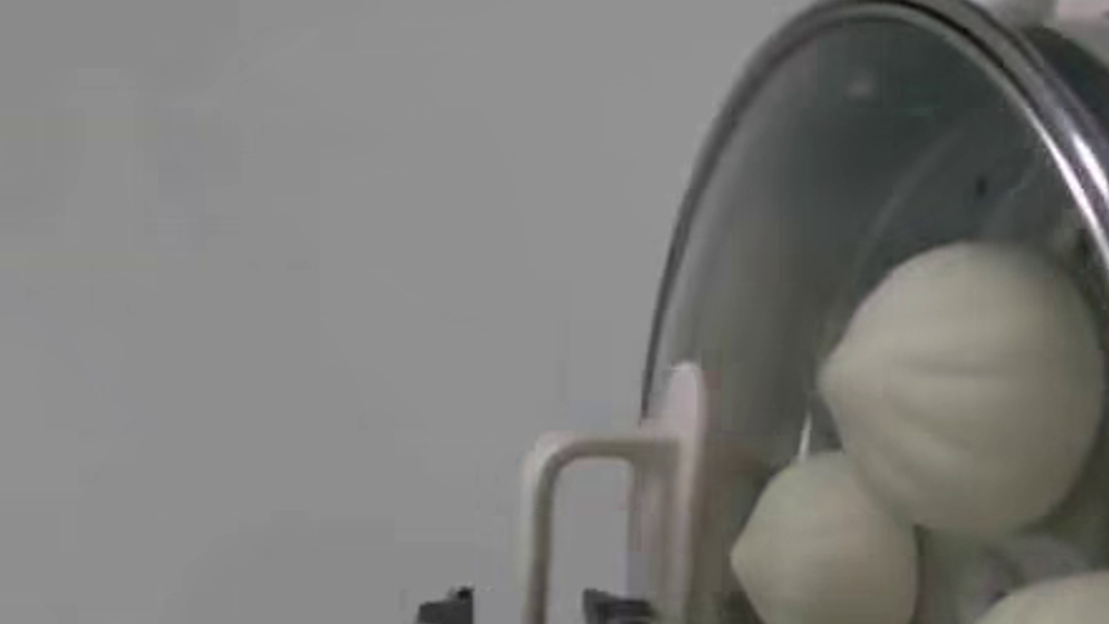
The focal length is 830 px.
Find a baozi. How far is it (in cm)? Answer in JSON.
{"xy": [964, 373], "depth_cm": 19.6}
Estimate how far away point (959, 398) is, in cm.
19.7
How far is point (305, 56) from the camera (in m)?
0.48
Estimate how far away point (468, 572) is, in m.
0.53
